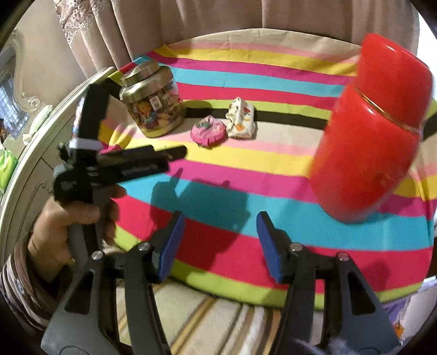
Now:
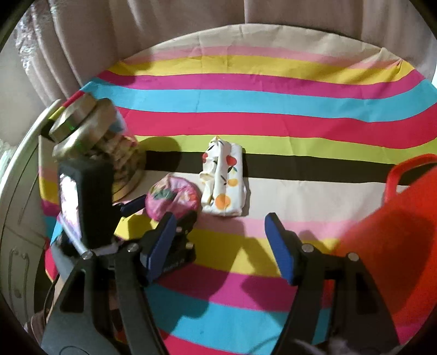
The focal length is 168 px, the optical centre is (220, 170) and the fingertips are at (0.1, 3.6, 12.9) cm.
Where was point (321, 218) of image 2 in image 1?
[304, 145]
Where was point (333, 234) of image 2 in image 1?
[312, 154]
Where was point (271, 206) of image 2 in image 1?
[270, 136]
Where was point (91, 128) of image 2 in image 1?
[155, 81]
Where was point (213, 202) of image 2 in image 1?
[234, 127]
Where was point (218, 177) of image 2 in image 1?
[238, 115]
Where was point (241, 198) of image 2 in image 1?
[252, 128]
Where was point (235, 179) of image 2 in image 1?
[248, 118]
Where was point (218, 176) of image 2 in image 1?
[238, 115]
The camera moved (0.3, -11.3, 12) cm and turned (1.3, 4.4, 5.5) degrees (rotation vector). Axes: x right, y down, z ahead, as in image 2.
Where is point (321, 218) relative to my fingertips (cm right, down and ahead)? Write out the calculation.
Same point in image 1: (304, 145)
Lens distortion: too large to triangulate
Depth by eye ≈ 17.6 cm
Right of the camera ≈ 12.6 cm
Down from the camera ≈ 6.0 cm
Offset = (right, down, depth) - fingertips = (12.6, 6.0, 17.6) - (0.1, 3.6, 12.9) = (12.5, 2.4, 4.7) cm
Between the fingers? no
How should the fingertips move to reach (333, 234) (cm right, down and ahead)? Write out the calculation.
Same point in image 1: (312, 154)
Lens distortion: too large to triangulate
Depth by eye ≈ 15.8 cm
Right of the camera ≈ 13.6 cm
Down from the camera ≈ 7.7 cm
Offset = (right, down, depth) - fingertips = (13.6, 7.7, 15.8) - (0.1, 3.6, 12.9) = (13.5, 4.1, 2.9) cm
Between the fingers? no
